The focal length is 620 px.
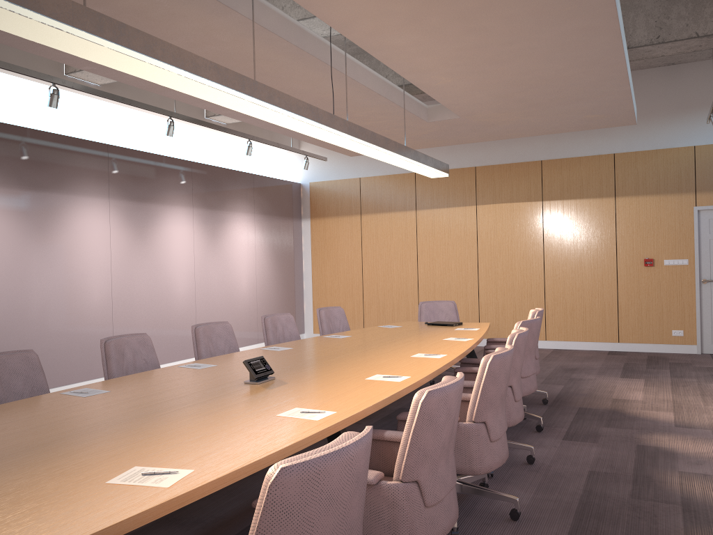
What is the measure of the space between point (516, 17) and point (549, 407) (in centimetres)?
363

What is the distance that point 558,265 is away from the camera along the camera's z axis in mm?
9878

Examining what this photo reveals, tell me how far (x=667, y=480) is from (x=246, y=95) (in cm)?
356

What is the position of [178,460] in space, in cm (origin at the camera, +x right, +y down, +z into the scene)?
(-64, 70, 223)

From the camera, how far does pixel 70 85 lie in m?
5.79

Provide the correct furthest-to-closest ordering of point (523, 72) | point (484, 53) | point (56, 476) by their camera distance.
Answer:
point (523, 72), point (484, 53), point (56, 476)

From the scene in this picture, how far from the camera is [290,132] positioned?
25.0 feet

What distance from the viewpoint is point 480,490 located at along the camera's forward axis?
3482mm

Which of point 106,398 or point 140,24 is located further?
point 140,24

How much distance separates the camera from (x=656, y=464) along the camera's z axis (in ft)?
14.1

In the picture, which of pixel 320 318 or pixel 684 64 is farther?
pixel 684 64

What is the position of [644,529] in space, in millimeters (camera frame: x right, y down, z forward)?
(1521, 1385, 3262)

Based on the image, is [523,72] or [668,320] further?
[668,320]

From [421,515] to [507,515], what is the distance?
4.30ft

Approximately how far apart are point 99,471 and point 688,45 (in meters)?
7.24

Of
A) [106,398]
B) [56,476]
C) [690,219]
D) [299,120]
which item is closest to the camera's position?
[56,476]

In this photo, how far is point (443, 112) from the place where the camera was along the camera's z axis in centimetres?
720

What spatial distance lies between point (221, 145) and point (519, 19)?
697 cm

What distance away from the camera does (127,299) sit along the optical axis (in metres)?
8.02

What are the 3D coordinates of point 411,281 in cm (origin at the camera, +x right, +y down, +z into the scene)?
(97, 25, 1099)

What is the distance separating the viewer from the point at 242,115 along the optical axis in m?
6.75

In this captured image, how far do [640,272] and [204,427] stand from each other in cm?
834

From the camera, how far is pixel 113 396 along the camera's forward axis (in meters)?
3.41
